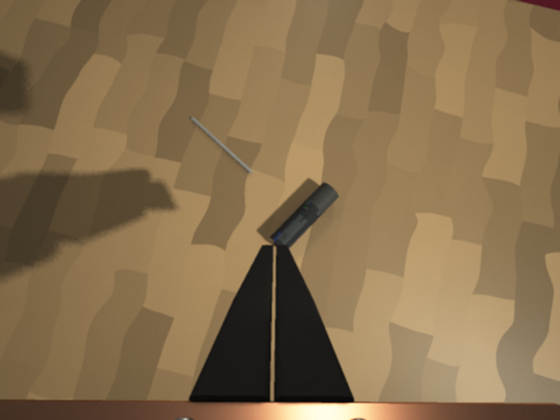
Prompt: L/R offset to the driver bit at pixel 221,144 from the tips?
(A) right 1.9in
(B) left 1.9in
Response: B

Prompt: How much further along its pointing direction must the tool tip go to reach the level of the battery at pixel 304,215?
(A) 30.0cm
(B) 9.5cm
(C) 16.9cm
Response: B

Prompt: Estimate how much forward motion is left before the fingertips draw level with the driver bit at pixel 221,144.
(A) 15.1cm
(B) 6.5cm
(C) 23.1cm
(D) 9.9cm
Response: A

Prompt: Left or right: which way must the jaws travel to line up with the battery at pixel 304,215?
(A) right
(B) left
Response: A

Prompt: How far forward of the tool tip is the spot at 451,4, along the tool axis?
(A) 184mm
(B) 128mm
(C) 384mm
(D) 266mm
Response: D

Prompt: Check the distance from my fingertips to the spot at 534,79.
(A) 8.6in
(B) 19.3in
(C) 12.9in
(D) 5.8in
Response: C

